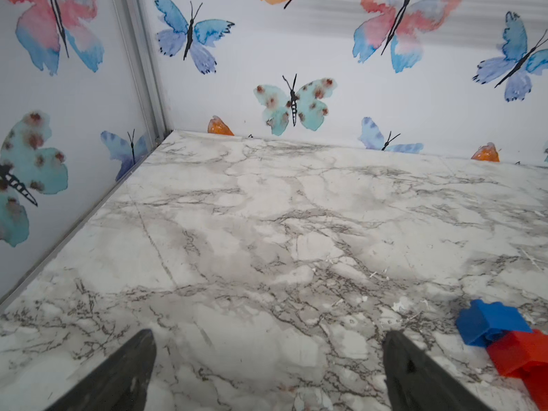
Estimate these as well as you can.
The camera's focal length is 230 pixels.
Q1. The blue brick: still ahead of the fingertips after they advance 3 centimeters in the direction they face? Answer yes or no.
A1. yes

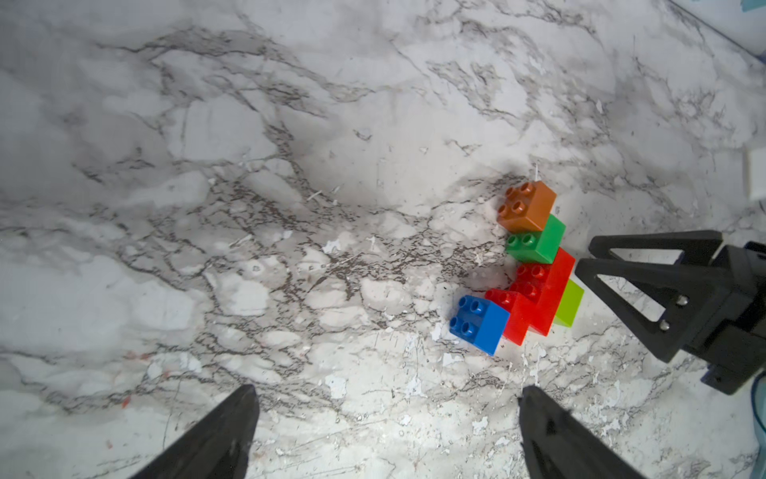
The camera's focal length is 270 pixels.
Q2. The orange brick at (525, 210): still ahead of the fingertips after they advance 30 centimeters in the direction they face? Answer yes or no.
A2. no

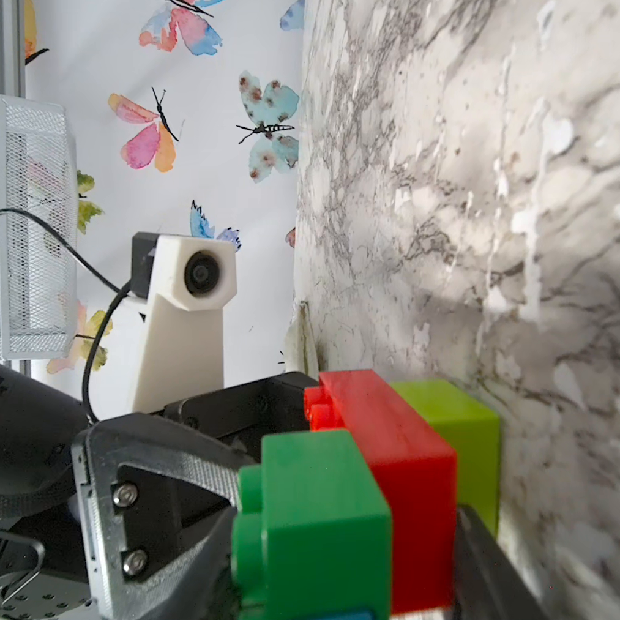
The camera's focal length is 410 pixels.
Q3. The lime green brick at (464, 422): still ahead of the fingertips after they advance 3 centimeters in the direction they face? Answer yes or no.
A3. no

